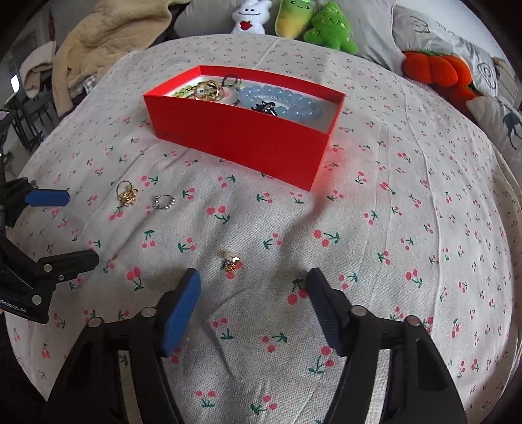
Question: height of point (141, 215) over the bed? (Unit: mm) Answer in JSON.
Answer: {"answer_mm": 0}

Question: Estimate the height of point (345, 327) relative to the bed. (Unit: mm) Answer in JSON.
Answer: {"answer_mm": 39}

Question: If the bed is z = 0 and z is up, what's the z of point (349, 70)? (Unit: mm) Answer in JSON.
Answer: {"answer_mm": 31}

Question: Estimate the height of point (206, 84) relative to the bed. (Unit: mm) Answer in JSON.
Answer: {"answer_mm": 39}

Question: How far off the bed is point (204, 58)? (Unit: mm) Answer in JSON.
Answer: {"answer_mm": 28}

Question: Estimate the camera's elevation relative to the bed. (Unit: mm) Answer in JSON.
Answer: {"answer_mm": 118}

